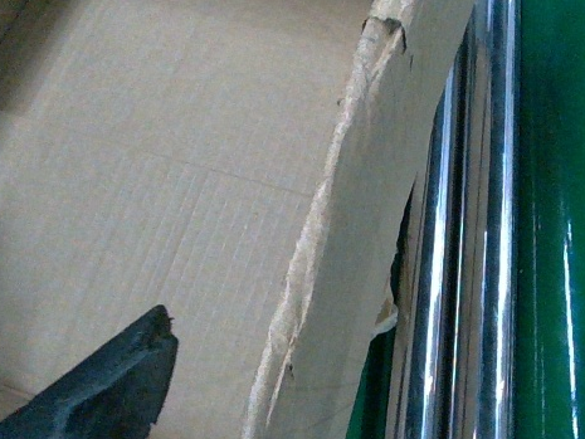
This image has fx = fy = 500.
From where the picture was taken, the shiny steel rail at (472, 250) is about 287 mm away.
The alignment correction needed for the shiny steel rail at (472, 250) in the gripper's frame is 67 mm to the right and 93 mm down.
